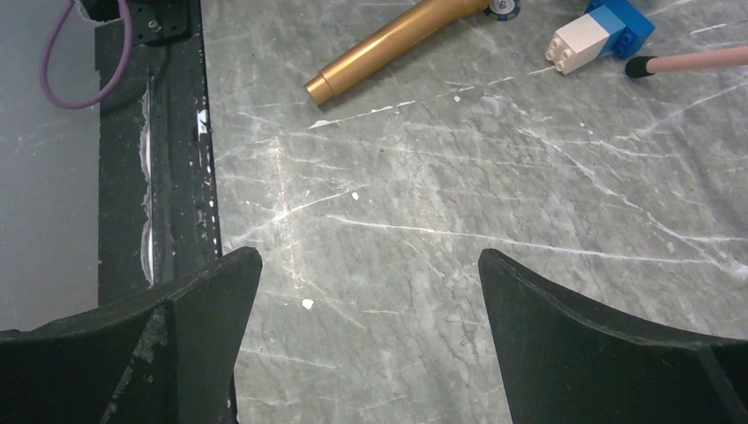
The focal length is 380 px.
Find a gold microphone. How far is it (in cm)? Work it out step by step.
Location: (383, 48)
Edge pixels: (386, 24), (403, 53)
Apparent size = √((403 - 386)² + (53 - 24)²) = 34 px
True size ≈ 3.3 cm
Depth = focal length · true size / apparent size = 380 · 3.3 / 34 = 36.9 cm
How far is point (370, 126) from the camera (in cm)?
38.4
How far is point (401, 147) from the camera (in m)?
0.374
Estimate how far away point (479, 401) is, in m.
0.300
